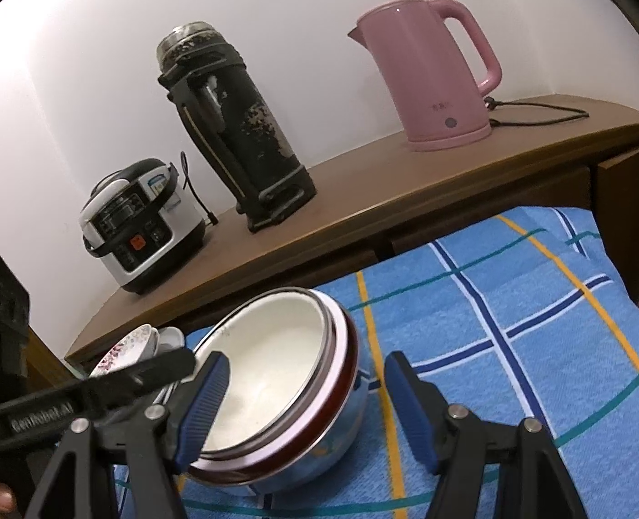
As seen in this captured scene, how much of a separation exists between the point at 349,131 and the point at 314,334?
566 millimetres

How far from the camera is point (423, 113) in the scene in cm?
33.3

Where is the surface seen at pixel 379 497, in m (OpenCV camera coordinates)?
(0.032, 0.116, 0.097)

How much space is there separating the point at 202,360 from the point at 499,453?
0.17m

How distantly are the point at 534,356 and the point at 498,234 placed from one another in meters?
0.13

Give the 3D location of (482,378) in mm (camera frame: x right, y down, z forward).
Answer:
(95, 65, 129)

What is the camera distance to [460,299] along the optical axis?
184 mm

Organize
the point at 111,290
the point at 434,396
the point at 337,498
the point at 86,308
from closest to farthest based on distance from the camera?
the point at 434,396, the point at 337,498, the point at 86,308, the point at 111,290

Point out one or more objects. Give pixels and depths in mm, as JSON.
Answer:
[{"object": "blue cloth", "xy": [517, 338], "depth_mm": 136}]

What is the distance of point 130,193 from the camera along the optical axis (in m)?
0.36

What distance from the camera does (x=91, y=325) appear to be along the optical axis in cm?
48.5

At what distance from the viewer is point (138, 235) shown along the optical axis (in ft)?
1.24

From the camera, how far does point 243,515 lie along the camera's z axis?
0.356ft

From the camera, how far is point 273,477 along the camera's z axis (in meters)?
0.08

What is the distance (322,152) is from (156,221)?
0.40 metres

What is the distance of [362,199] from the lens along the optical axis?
30.5cm

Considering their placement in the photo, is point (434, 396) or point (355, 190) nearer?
point (434, 396)

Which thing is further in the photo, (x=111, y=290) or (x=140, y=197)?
(x=111, y=290)
